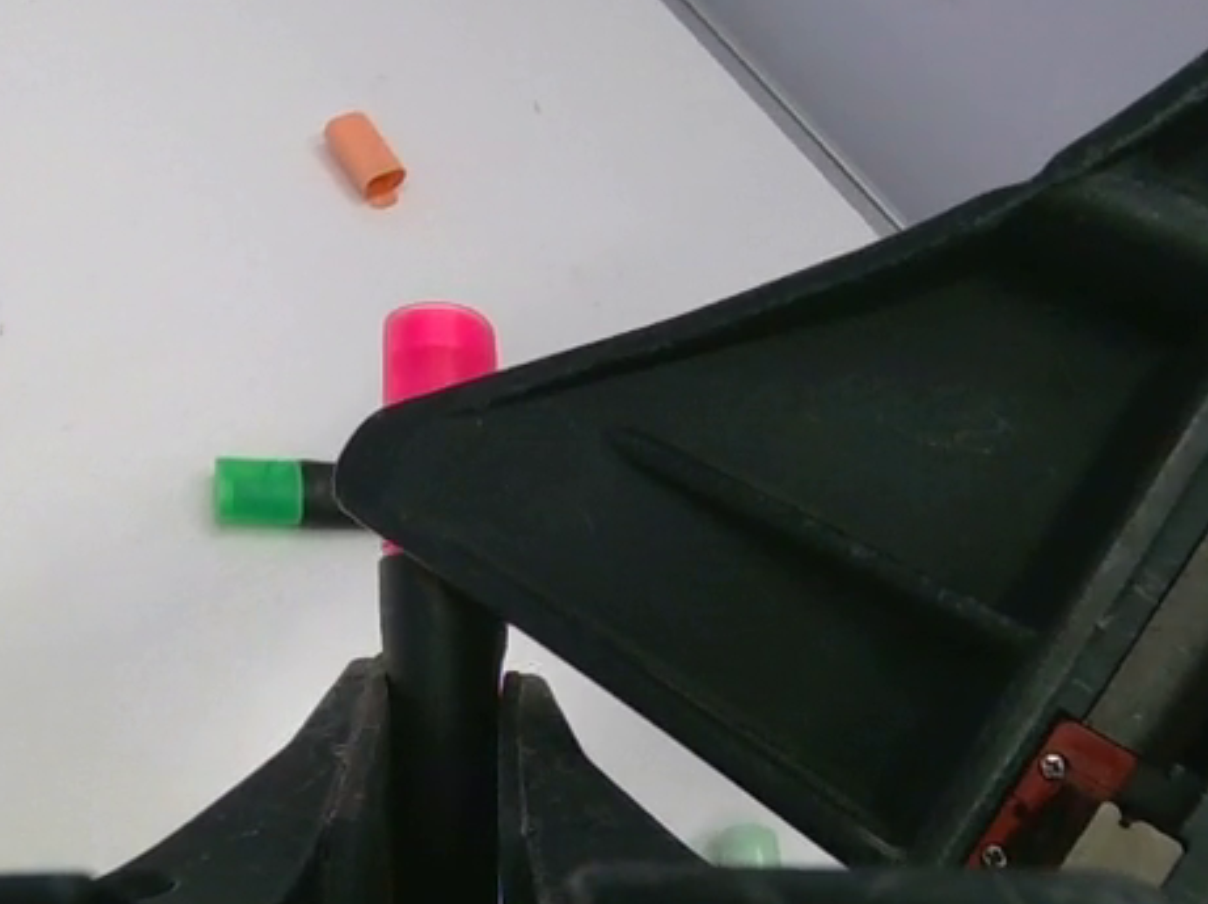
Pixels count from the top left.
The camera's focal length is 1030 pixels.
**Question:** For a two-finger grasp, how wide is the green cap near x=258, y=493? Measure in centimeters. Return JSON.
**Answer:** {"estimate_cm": 3.2}

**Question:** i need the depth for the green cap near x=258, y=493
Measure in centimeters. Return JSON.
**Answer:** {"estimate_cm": 39.2}

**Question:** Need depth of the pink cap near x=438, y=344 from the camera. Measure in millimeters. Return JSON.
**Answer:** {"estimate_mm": 136}

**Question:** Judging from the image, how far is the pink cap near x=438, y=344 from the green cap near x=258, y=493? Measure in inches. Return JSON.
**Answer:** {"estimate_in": 10.6}

